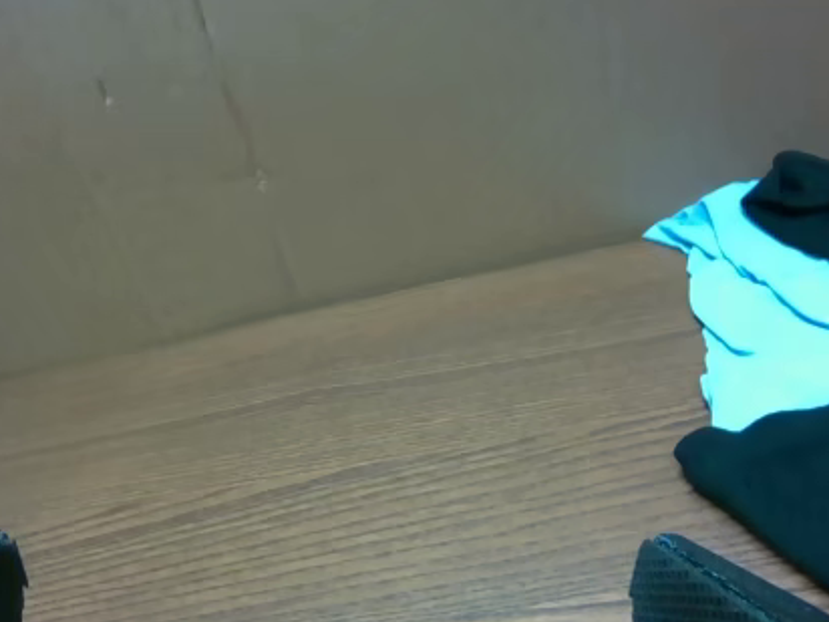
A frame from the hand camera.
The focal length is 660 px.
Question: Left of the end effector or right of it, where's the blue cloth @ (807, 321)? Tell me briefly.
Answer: right

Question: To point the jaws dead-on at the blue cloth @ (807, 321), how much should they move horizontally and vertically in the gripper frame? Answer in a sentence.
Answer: You'd move 29.9 cm to the right and 9.3 cm down.

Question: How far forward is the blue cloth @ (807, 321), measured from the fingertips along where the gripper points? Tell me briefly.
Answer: 29.9 cm more.

